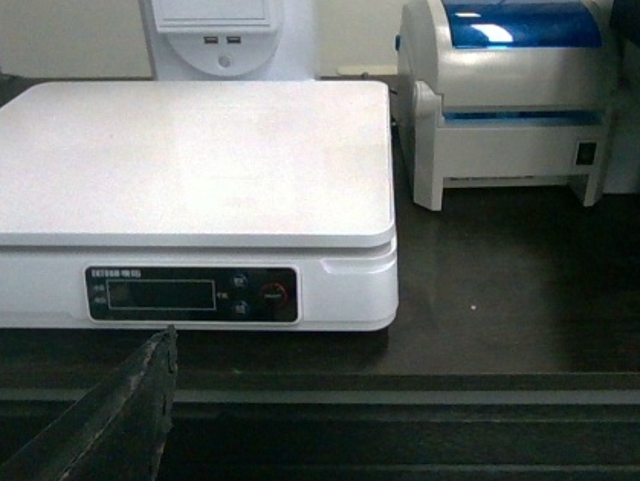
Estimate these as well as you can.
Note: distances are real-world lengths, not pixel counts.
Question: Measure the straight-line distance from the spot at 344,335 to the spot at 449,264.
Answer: Around 11.9 cm.

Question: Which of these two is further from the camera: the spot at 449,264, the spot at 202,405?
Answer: The spot at 449,264.

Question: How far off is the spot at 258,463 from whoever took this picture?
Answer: Around 44.0 cm.

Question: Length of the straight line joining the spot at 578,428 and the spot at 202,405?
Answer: Around 25.1 cm.

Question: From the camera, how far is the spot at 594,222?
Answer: Around 53.3 cm.

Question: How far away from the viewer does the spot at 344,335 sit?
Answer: Around 42.3 cm.

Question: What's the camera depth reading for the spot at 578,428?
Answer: Around 41.3 cm.

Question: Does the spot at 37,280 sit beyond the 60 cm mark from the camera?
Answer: Nope.

